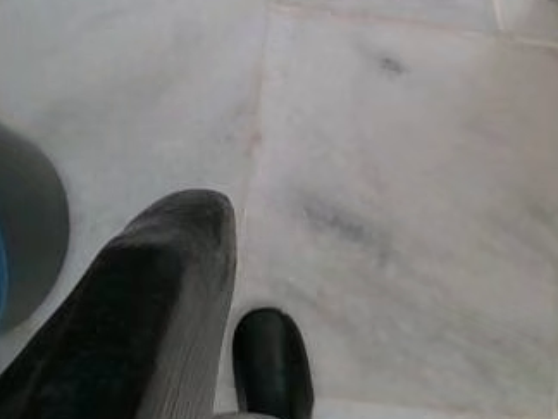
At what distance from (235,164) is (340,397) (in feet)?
0.823

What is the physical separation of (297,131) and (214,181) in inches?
3.86

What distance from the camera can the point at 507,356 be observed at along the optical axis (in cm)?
68.6

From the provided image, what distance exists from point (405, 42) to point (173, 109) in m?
0.252

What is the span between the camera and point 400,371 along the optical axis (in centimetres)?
68.8

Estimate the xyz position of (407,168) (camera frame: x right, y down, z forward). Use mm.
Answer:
(128, -43, 704)

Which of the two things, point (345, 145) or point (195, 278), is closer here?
point (195, 278)

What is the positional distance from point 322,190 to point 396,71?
14.6cm

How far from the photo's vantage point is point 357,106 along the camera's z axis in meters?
0.713

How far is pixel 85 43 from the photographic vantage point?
74.2cm

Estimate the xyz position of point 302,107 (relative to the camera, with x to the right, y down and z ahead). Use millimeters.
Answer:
(22, -106, 716)

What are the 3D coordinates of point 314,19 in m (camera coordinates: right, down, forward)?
(0.035, -0.200, 0.724)

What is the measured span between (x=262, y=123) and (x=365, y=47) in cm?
13.4

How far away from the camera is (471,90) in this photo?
0.708 meters

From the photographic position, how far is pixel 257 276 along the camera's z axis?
0.703m

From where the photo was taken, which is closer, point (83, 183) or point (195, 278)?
point (195, 278)

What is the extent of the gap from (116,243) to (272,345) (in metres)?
0.586

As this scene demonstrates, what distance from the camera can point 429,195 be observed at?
701mm

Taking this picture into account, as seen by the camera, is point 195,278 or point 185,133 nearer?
point 195,278

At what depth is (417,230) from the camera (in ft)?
2.289

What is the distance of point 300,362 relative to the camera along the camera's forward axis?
2.169ft
